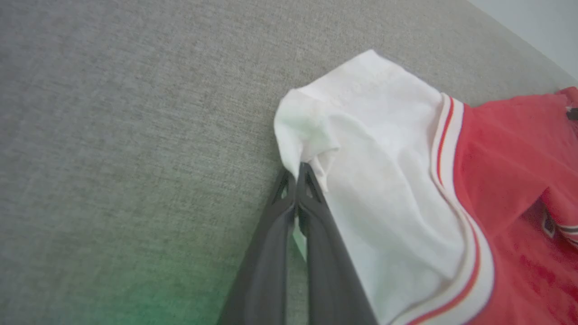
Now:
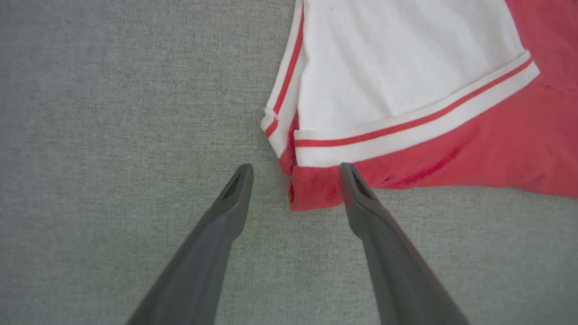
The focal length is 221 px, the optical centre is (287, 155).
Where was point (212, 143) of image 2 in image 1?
[174, 169]
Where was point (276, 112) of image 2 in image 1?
moved
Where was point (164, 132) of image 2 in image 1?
[111, 139]
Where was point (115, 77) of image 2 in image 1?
[76, 58]
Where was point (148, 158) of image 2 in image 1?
[71, 168]
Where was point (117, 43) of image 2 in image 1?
[97, 24]
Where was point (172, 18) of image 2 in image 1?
[176, 21]
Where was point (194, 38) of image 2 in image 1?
[194, 47]
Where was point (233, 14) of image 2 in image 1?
[245, 39]
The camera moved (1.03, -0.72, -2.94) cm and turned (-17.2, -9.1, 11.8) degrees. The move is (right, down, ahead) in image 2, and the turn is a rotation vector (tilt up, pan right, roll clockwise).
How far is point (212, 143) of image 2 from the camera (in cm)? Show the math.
In image 1: (174, 169)
Lens distortion: small
Without the rotation = (174, 169) rotated by (17.2, 9.1, -11.8) degrees = (212, 122)
Disparity in y = 122 - 143 = -21 px
Pixels from centre = 122 - 155 = -33 px
Depth = (focal length · move down - pixels from centre · move ahead) / disparity = (221 · (-0.72) - (-33) · (-2.94)) / (-21) = (-159.12 - 97.02) / (-21) = -256.14 / (-21) = 12.2 cm
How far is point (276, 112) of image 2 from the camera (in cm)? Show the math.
In image 1: it moved, so can't triangulate
Depth ≈ 12.1 cm
